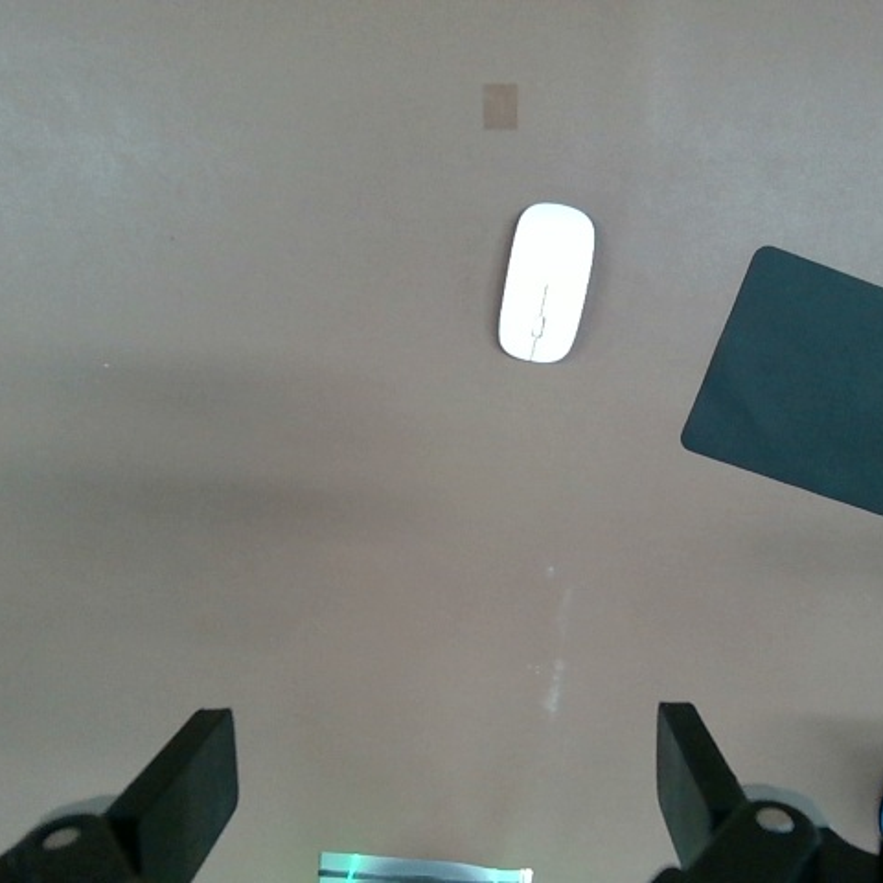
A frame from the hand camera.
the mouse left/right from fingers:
5 centimetres to the right
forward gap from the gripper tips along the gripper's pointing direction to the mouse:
35 centimetres
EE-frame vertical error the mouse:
17 centimetres up
